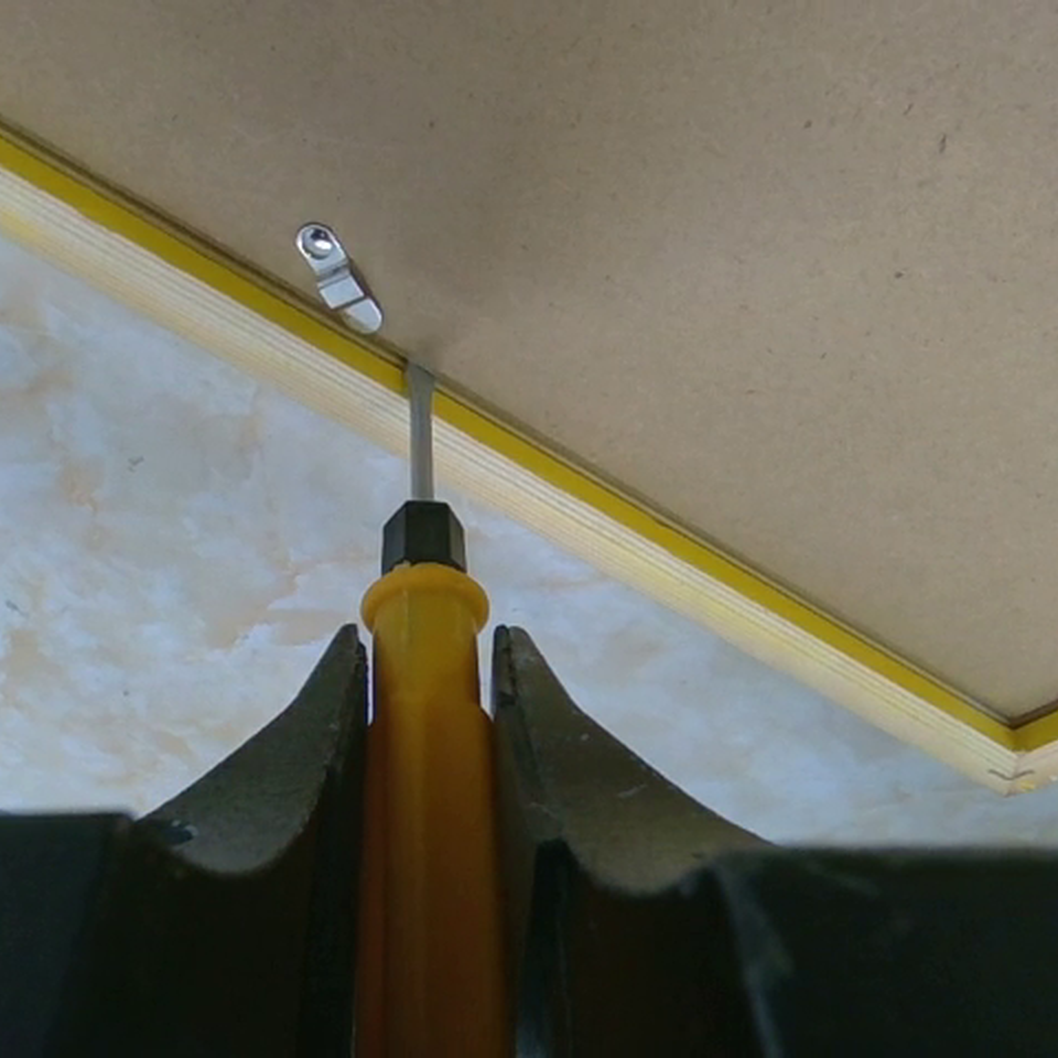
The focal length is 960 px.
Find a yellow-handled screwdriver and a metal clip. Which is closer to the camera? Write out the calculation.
Yellow-handled screwdriver: at (428, 750), depth ≈ 11.4 cm
Metal clip: at (336, 274), depth ≈ 18.0 cm
Compare the depths: 11.4 < 18.0
Closer: yellow-handled screwdriver
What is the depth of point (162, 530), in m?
0.258
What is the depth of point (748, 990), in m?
0.040
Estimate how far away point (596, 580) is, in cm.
24.3
